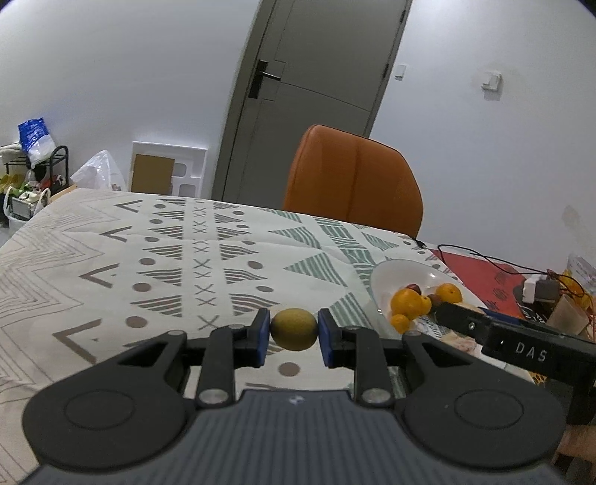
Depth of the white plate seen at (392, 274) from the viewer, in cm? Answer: The depth is 34.2 centimetres.
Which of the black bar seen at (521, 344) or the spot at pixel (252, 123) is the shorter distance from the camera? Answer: The black bar seen at (521, 344).
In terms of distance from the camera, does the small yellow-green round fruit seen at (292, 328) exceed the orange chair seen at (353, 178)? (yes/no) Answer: No.
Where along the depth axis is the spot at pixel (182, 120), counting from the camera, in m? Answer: 1.352 metres.
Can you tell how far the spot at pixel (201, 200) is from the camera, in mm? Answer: About 438 millimetres.
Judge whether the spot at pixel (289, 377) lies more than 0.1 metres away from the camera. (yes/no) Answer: Yes.
